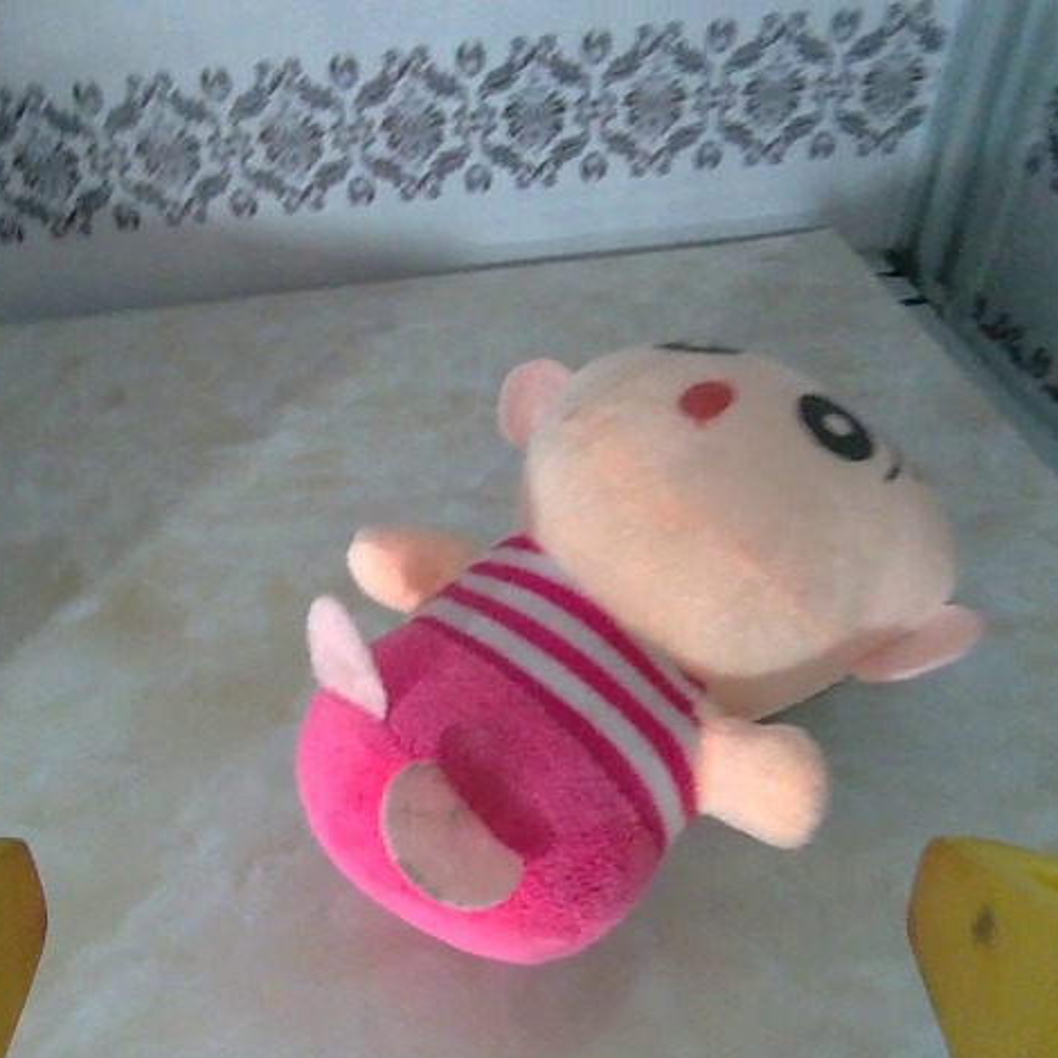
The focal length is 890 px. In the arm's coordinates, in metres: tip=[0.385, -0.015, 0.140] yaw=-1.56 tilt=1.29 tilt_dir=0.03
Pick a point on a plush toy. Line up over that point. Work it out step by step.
Plush toy: at (725, 550)
Where the gripper would land: below the image
Error right in the image ≈ 0.053 m
Error up in the image ≈ 0.101 m
Image right, in the arm's axes = (cos(yaw), sin(yaw)) = (cos(-1.56), sin(-1.56)) = (0.011, -1.000)
Image up, in the arm's axes = (-sin(yaw), cos(yaw)) = (1.000, 0.011)
Move = error right * image right + error up * image up = 0.053 * (0.011, -1.000) + 0.101 * (1.000, 0.011) = (0.102, -0.052) m
New position = tip + move = (0.385, -0.015) + (0.102, -0.052) = (0.487, -0.067) m
Distance to move = sqrt(0.102^2 + (-0.052)^2) = 0.114 m
Lined up before moving (within 0.02 m)? 0.114 >= 0.02, so no
